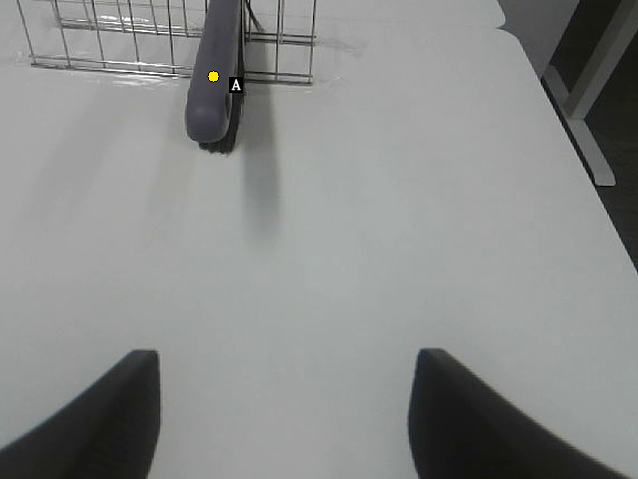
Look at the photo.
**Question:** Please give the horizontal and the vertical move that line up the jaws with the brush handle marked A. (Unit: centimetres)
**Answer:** 4.4 centimetres to the left and 4.5 centimetres up

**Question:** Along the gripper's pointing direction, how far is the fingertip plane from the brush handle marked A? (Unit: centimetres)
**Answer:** around 29.4 centimetres

